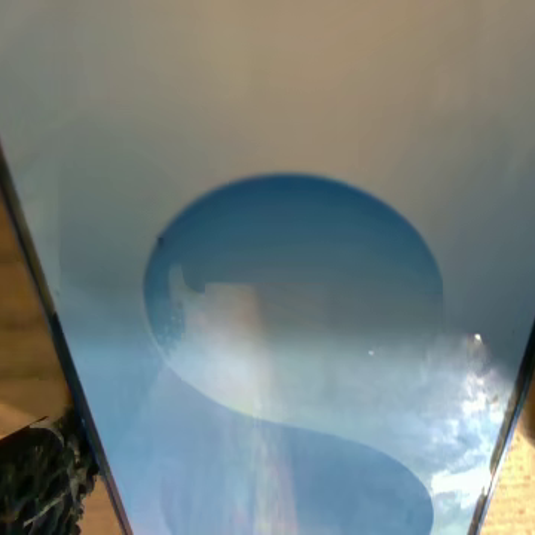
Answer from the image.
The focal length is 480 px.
Under 4 inches from my fingertips to the phone? Return a boolean.
Answer:
true
